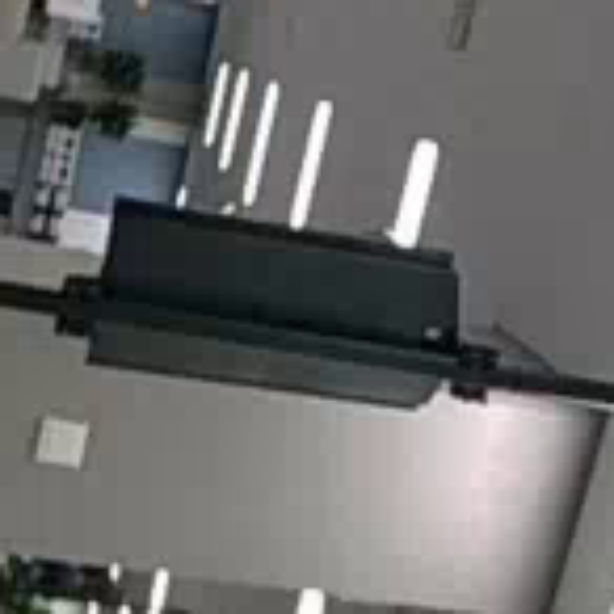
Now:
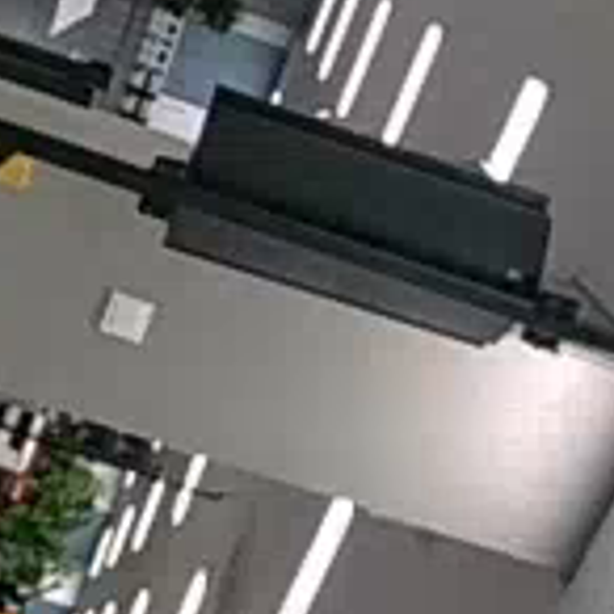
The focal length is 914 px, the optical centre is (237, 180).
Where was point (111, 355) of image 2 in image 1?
[52, 484]
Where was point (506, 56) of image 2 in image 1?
[395, 123]
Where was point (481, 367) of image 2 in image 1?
[420, 432]
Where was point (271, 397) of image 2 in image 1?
[220, 498]
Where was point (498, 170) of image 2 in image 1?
[403, 235]
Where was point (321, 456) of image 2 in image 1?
[282, 550]
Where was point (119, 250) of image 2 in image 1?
[43, 375]
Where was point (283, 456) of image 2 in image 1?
[245, 557]
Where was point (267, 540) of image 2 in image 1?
out of view
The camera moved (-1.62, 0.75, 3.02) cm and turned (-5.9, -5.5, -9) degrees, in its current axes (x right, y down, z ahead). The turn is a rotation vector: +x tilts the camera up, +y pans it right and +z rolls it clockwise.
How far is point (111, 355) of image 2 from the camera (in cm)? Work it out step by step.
Same point in image 1: (52, 484)
Lens distortion: small
Corrected for the turn = (52, 484) rotated by (5.9, 5.5, 9) degrees = (109, 355)
Disparity in x = 109 - 111 = -2 px, too small to triangulate
Depth by eye ≈ 250.3 cm
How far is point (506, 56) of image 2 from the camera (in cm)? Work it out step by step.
Same point in image 1: (395, 123)
Lens distortion: small
Corrected for the turn = (395, 123) rotated by (5.9, 5.5, 9) degrees = (504, 59)
Disparity in y = 59 - 56 = 3 px, too small to triangulate
Depth by eye ≈ 484.6 cm
